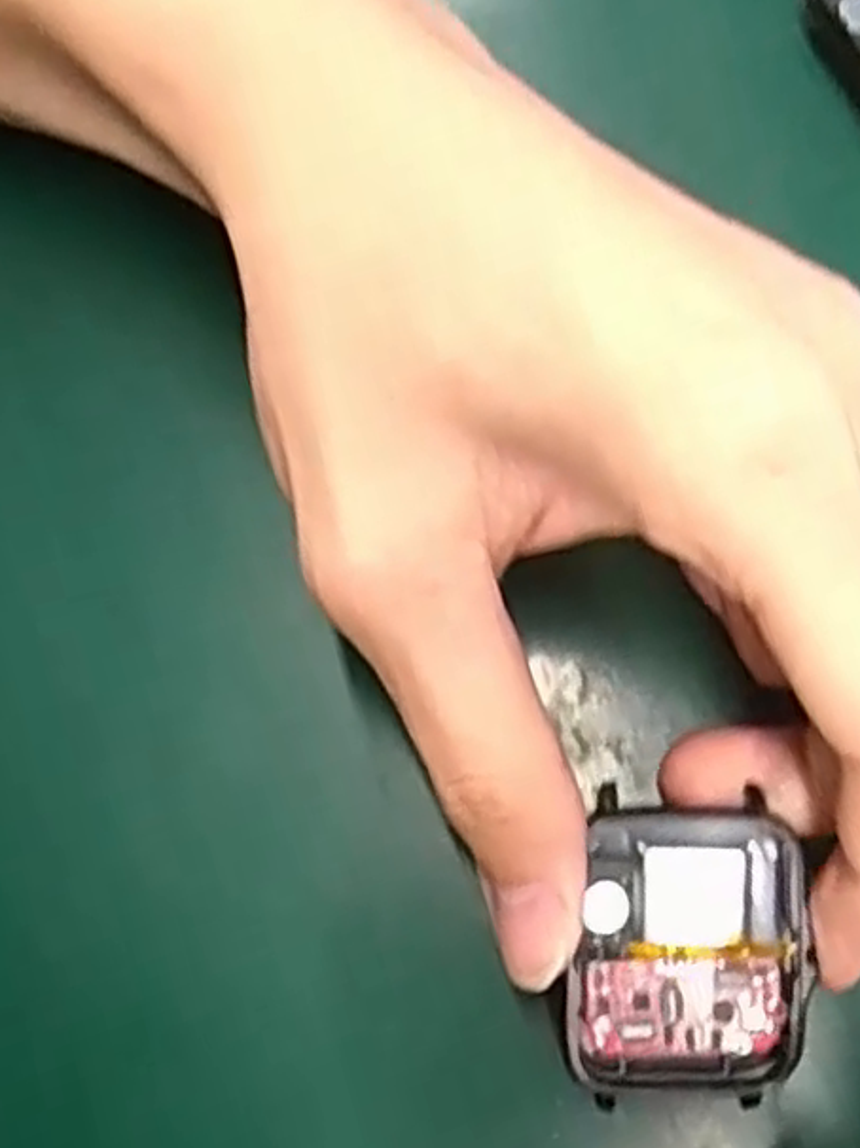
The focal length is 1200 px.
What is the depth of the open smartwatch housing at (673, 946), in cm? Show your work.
Edges: (612, 787), (612, 1107)
Physical size ~ 4.9 cm
Size in the image = 1107 - 787 = 320 px
Depth = focal length * physical size / size in the image = 1200 * 4.9 / 320 = 18.4 cm
